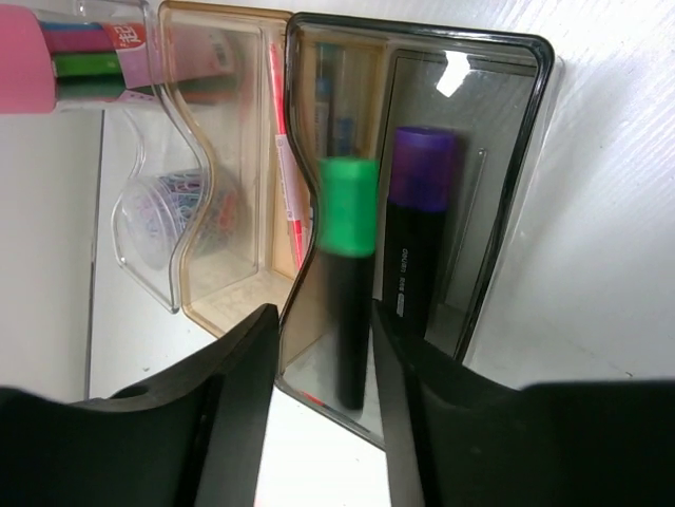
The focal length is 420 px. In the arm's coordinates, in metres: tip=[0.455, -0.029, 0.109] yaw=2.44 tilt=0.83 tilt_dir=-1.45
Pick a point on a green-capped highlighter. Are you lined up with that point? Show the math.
Green-capped highlighter: at (346, 285)
Spot straight below the gripper: (406, 265)
Error right in the image ≈ -0.009 m
Error up in the image ≈ -0.001 m
Image right, in the arm's axes = (cos(yaw), sin(yaw)) = (cos(2.44), sin(2.44)) = (-0.764, 0.645)
Image up, in the arm's axes = (-sin(yaw), cos(yaw)) = (-0.645, -0.764)
Move = error right × image right + error up × image up = -0.009 × (-0.764, 0.645) + (-0.001) × (-0.645, -0.764) = (0.008, -0.005) m
New position = tip + move = (0.455, -0.029) + (0.008, -0.005) = (0.463, -0.034) m
Distance to move = √(0.008² + (-0.005)²) = 0.009 m
Lined up (within 0.02 m)? 0.009 < 0.02, so yes
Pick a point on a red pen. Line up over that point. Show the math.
Red pen: at (283, 158)
Spot straight below the gripper: (406, 265)
Error right in the image ≈ -0.085 m
Error up in the image ≈ 0.041 m
Image right, in the arm's axes = (cos(yaw), sin(yaw)) = (cos(2.44), sin(2.44)) = (-0.764, 0.645)
Image up, in the arm's axes = (-sin(yaw), cos(yaw)) = (-0.645, -0.764)
Move = error right × image right + error up × image up = -0.085 × (-0.764, 0.645) + 0.041 × (-0.645, -0.764) = (0.038, -0.086) m
New position = tip + move = (0.455, -0.029) + (0.038, -0.086) = (0.493, -0.115) m
Distance to move = √(0.038² + (-0.086)²) = 0.094 m
Already lined up (within 0.02 m)? 0.094 ≥ 0.02, so no
